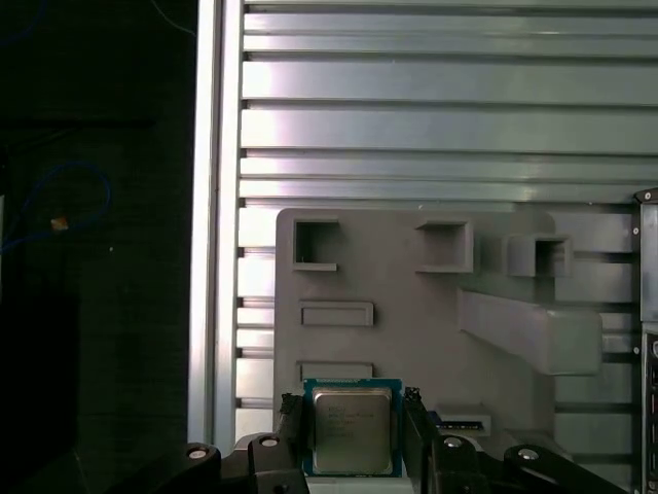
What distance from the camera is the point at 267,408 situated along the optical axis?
322 millimetres

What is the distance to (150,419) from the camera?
1.155 metres

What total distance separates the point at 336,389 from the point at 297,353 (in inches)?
6.75

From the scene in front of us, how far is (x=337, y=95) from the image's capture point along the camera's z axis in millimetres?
328

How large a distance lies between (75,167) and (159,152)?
25.6 centimetres

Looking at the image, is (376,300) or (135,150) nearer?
(376,300)

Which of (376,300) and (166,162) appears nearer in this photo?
(376,300)

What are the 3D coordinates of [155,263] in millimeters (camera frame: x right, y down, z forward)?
(-504, 35, 1176)

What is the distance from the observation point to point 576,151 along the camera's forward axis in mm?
325

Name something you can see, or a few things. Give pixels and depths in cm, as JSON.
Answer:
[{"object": "slatted aluminium table", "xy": [432, 114], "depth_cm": 32.7}, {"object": "grey moulded fixture", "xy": [391, 308], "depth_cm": 31.5}, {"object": "cpu", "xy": [351, 437], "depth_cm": 14.6}]

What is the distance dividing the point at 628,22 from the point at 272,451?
0.417 metres

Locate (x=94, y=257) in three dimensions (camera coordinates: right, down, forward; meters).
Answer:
(-0.687, 0.017, 1.179)

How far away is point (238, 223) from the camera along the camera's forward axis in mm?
327

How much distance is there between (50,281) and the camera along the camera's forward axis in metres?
1.175

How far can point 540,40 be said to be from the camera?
1.074 feet

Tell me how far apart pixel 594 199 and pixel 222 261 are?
30.3cm

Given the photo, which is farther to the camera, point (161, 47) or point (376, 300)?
point (161, 47)

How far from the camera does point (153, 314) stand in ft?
3.838
